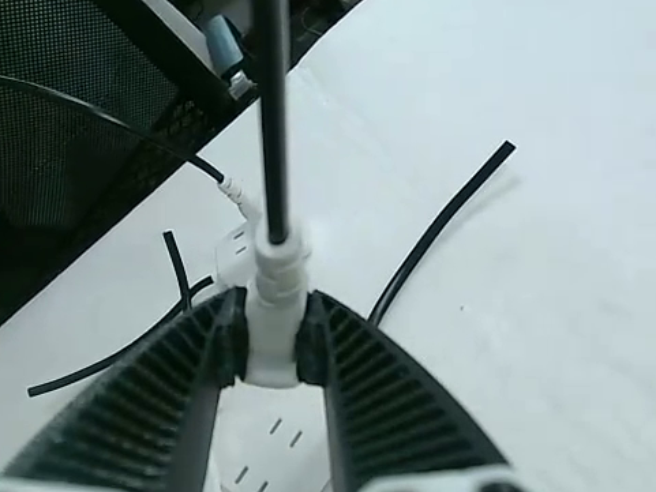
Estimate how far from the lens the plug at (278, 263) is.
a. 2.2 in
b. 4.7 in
b
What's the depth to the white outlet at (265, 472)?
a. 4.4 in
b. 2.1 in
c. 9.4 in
c
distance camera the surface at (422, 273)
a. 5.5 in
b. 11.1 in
b
